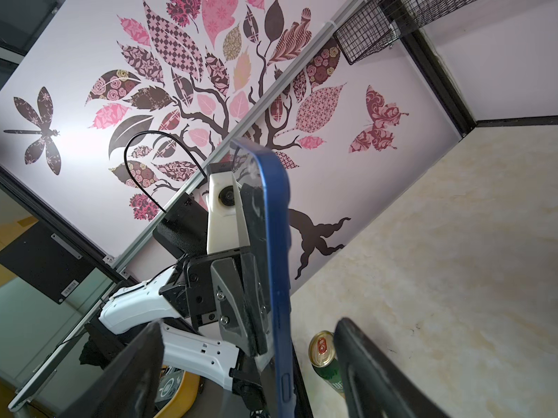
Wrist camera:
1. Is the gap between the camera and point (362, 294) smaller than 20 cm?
no
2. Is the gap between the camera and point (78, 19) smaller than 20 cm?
no
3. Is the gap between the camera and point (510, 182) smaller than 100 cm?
yes
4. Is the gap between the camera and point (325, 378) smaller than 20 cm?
no
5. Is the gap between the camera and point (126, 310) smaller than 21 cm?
no
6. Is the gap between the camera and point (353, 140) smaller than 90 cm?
yes
